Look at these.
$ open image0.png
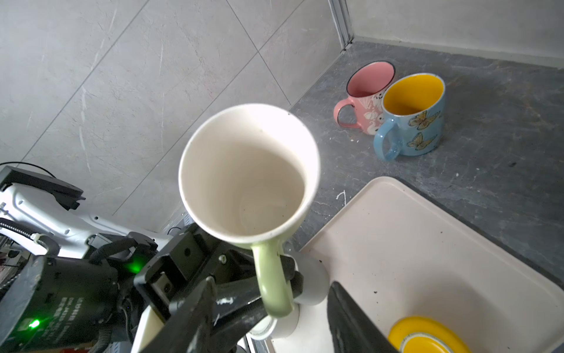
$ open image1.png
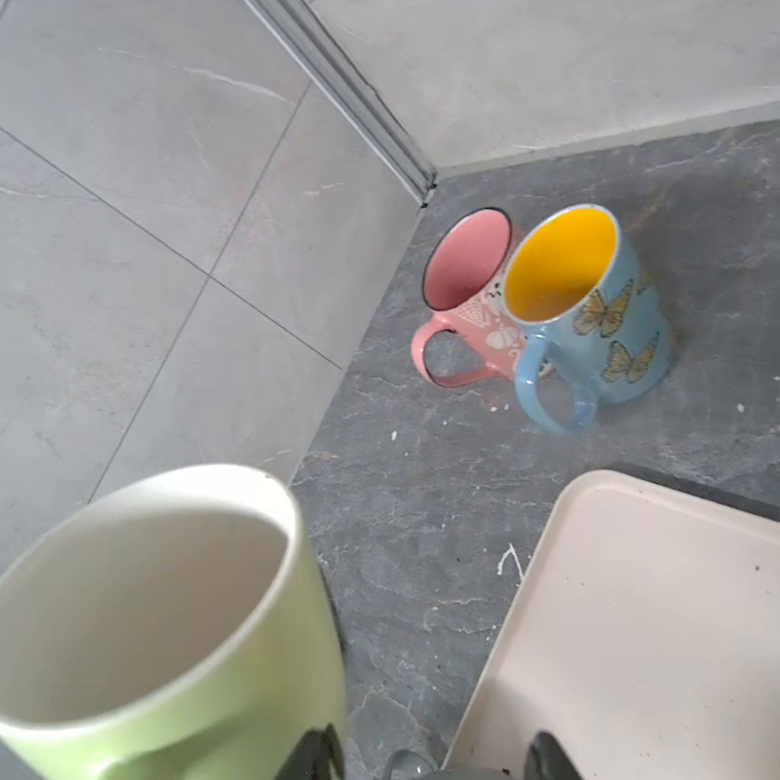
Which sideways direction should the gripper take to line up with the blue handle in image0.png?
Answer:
Right.
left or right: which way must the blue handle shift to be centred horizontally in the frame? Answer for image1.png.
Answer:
Left.
